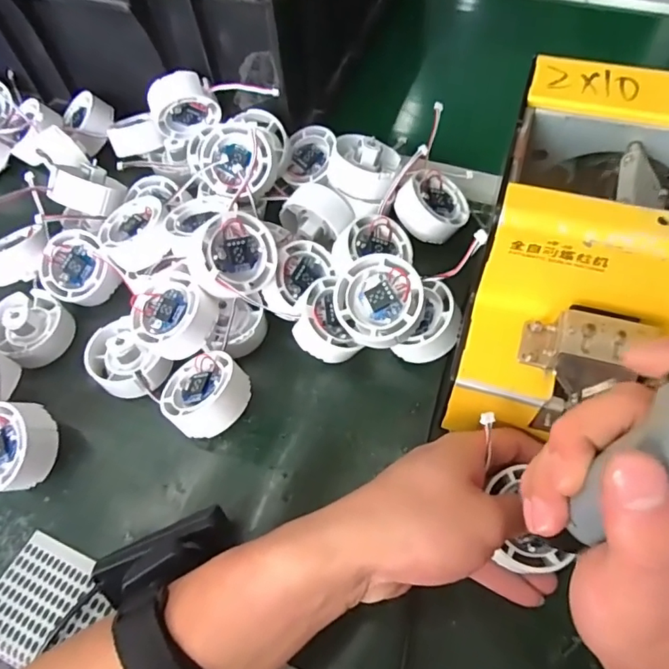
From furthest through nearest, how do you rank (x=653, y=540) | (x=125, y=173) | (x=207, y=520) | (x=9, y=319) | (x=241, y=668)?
(x=125, y=173) → (x=9, y=319) → (x=207, y=520) → (x=241, y=668) → (x=653, y=540)

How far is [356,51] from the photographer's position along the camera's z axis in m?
0.550

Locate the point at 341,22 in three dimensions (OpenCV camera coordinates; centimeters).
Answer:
(0.7, -30.3, 51.0)

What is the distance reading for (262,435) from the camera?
1.136 feet

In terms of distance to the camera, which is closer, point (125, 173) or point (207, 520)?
point (207, 520)

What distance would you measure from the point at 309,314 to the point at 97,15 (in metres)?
0.353

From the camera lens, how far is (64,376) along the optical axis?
38.9cm

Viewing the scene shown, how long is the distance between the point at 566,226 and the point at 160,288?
25.2 cm

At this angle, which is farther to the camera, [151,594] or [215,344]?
[215,344]

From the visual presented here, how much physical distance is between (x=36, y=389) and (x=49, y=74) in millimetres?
308

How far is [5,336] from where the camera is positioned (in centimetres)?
38.4

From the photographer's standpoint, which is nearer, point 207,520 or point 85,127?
point 207,520

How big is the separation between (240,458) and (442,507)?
0.156 metres

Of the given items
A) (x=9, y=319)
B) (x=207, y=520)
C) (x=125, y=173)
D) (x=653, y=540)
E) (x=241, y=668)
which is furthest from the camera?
(x=125, y=173)

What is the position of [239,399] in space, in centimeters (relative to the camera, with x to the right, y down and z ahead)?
(-6.0, 4.1, 33.1)

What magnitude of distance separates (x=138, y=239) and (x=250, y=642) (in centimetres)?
27.1

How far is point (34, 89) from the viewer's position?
0.519m

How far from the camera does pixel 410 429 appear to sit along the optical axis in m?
0.345

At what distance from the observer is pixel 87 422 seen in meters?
0.364

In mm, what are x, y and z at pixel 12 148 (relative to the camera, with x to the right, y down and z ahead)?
(-293, -170, 478)

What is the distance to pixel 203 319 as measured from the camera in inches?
13.41

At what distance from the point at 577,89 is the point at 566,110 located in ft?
0.043

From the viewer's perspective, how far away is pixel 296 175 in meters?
0.441
